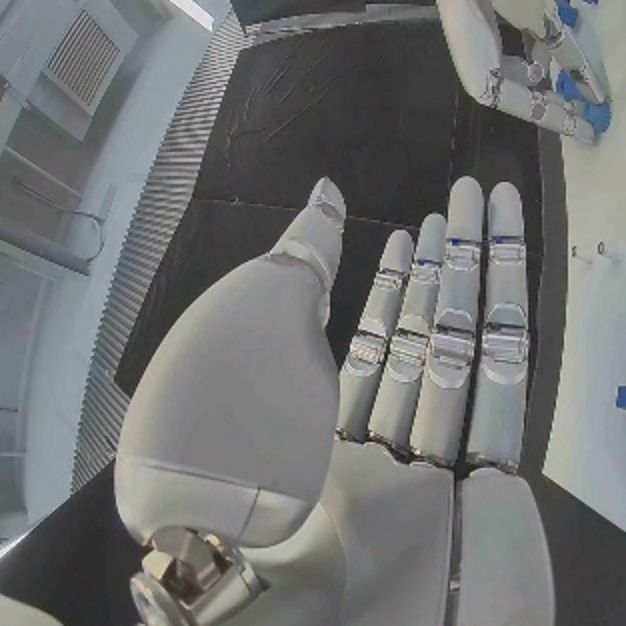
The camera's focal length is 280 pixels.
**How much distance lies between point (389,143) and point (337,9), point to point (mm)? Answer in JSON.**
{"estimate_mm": 695}

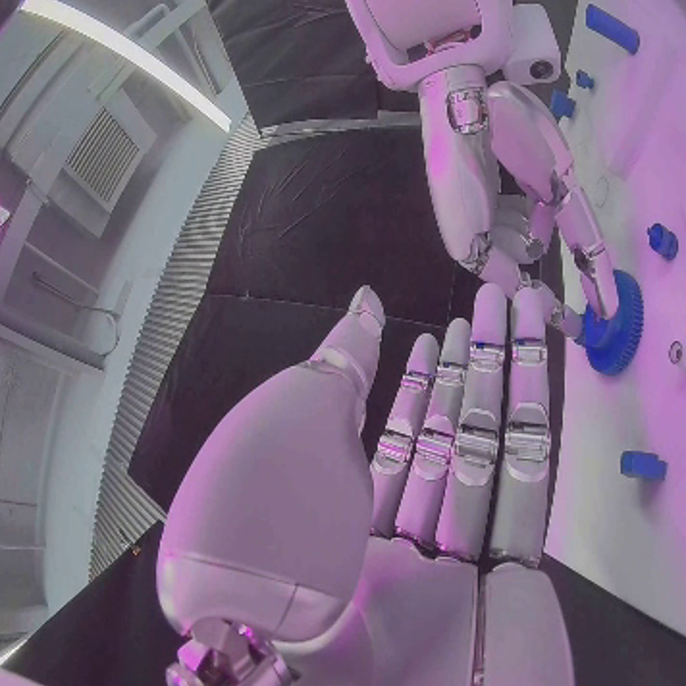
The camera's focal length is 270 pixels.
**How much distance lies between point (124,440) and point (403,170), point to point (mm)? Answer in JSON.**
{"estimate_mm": 1662}

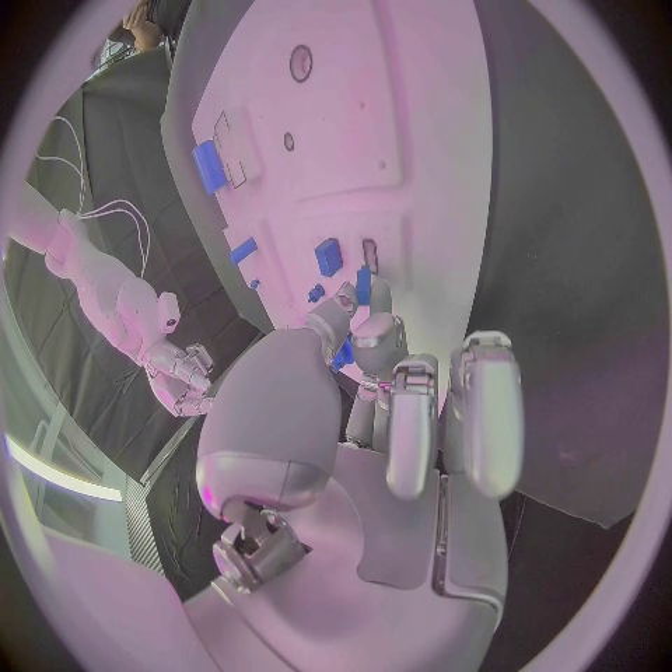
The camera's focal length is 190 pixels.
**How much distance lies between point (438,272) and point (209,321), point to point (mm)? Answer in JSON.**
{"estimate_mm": 1353}

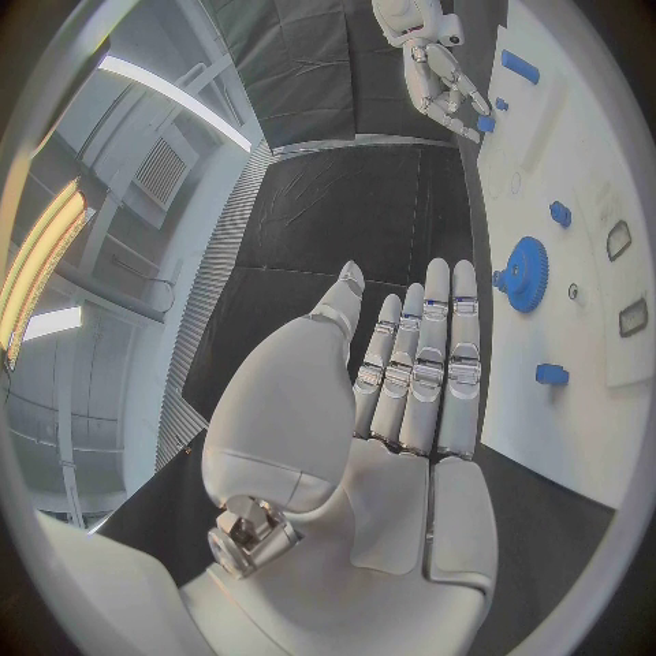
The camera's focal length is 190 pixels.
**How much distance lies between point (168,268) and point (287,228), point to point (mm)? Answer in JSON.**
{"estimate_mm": 1322}

